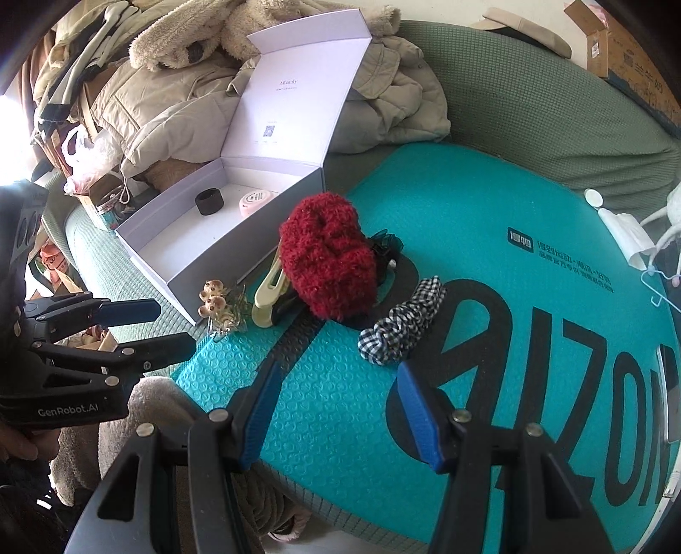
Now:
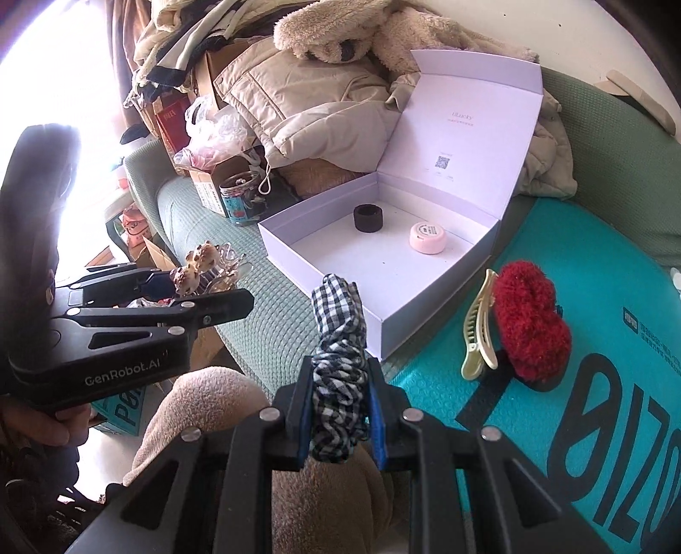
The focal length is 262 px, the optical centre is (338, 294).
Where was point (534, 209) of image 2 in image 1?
[394, 154]
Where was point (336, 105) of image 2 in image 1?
[177, 107]
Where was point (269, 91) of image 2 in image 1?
[129, 108]
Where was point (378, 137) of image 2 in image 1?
[216, 125]
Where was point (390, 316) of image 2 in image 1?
[175, 278]
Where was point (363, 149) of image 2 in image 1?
[202, 140]
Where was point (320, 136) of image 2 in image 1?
[160, 140]
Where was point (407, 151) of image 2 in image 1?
[242, 131]
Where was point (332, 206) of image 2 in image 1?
[179, 199]
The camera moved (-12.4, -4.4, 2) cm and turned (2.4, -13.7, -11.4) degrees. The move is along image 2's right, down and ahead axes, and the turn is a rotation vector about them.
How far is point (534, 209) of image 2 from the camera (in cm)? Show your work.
Match in image 1: (394, 154)
Lens distortion: too large to triangulate
Estimated depth ≈ 37.8 cm
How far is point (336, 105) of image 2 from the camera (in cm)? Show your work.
Match in image 1: (177, 107)
Lens distortion: too large to triangulate
Estimated depth ≈ 32.7 cm
